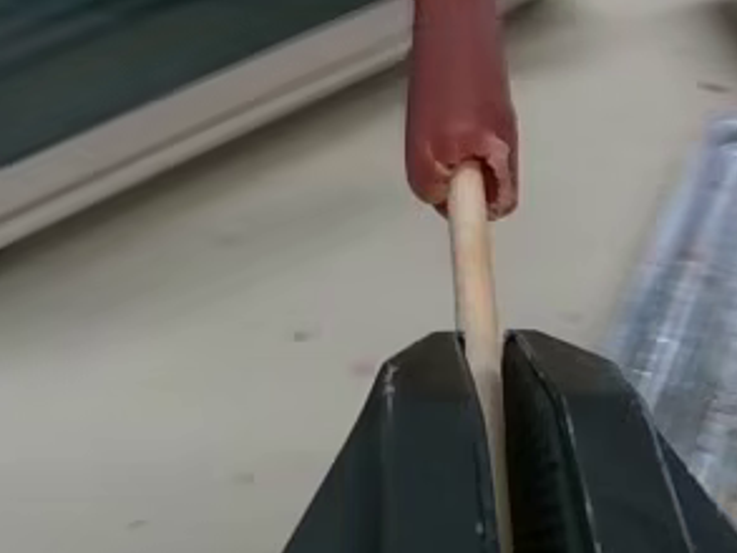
Between the spot at (496, 207) and the spot at (708, 438), which is at greater depth? The spot at (708, 438)
So how far away from us is the spot at (577, 541) in this picture? 2.6 inches
depth of the spot at (695, 8) 17.6 inches
